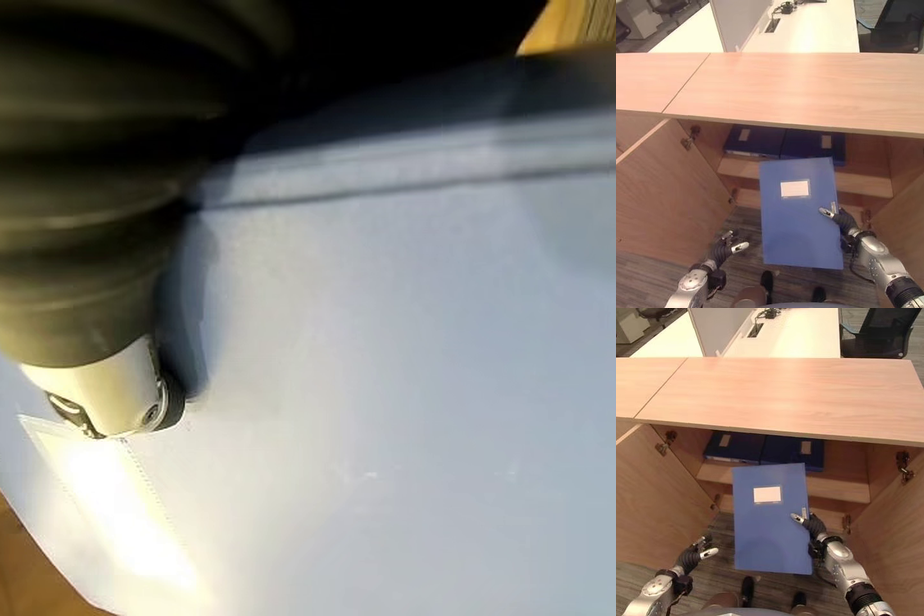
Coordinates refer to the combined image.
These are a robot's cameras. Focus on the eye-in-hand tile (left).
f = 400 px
Q1. Depth estimate for the spot at (x=546, y=403), please. Measure in centimeters. Digits only.
A1. 7.0

Q2. Which one is closer up, the spot at (x=601, y=576) or the spot at (x=30, y=361)?
A2. spot at (x=30, y=361)

Q3. Checking: how far is the spot at (x=501, y=304) from my camera right now (centimeters)? Digits only.
A3. 6.5

Q4. Please identify which of the spot at (x=427, y=500) and the spot at (x=492, y=161) is nearest the camera.
A4. spot at (x=492, y=161)

Q5. The spot at (x=29, y=179) to the spot at (x=546, y=403), how far (centimeters)? Digits only.
A5. 8.4

Q6. Measure the spot at (x=492, y=161) to the spot at (x=427, y=500), straight line. Measure in centimeters. Digits only.
A6. 6.8

Q7. Tell me the distance from the viewpoint to the spot at (x=29, y=179). Measure in centimeters. Digits only.
A7. 4.9

Q8. Compute the norm of the vector from the spot at (x=501, y=304) to the spot at (x=30, y=361). Measure in centimeters. Digits only.
A8. 8.0

